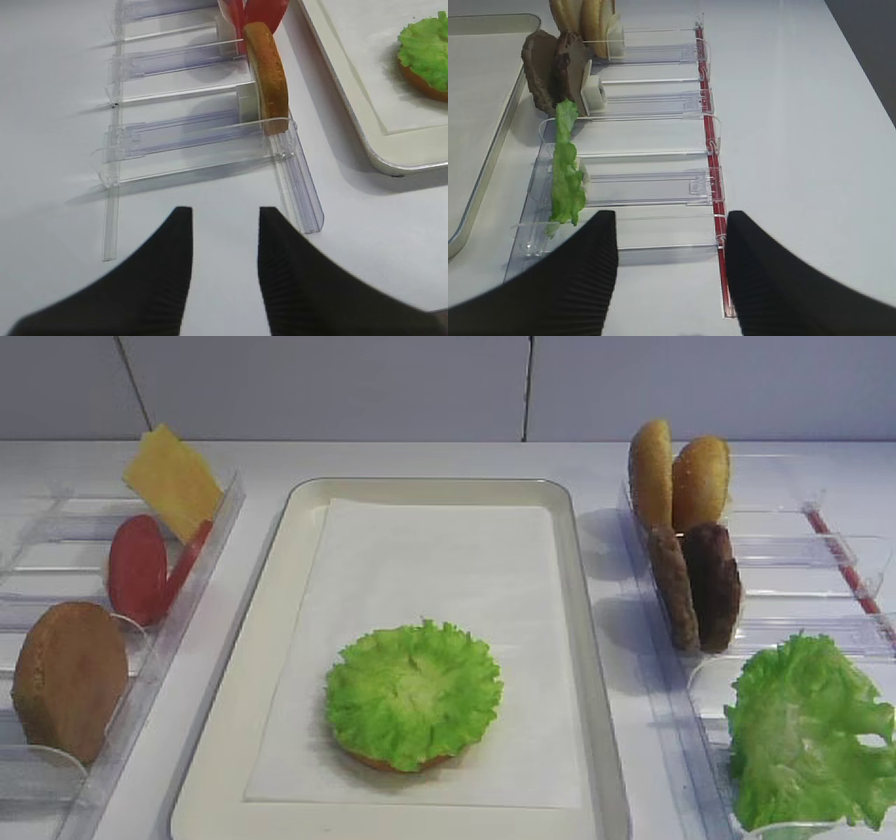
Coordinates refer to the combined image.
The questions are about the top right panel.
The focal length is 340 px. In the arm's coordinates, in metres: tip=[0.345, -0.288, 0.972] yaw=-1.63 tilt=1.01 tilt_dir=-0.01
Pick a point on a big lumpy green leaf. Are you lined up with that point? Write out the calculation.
Big lumpy green leaf: pixel (566, 172)
Where the gripper would land if lowered vertically: (688, 325)
Offset right in the picture ≈ -0.080 m
Offset up in the picture ≈ 0.081 m
Picture right, in the arm's axes = (cos(yaw), sin(yaw)) = (cos(-1.63), sin(-1.63)) = (-0.059, -0.998)
Picture up, in the arm's axes = (-sin(yaw), cos(yaw)) = (0.998, -0.059)
Move = offset right * picture right + offset up * picture up = -0.080 * (-0.059, -0.998) + 0.081 * (0.998, -0.059) = (0.086, 0.075) m
New position = tip + move = (0.345, -0.288) + (0.086, 0.075) = (0.431, -0.213) m
Length of the move = sqrt(0.086^2 + 0.075^2) = 0.114 m
Lined up (within 0.02 m)? 0.114 >= 0.02, so no
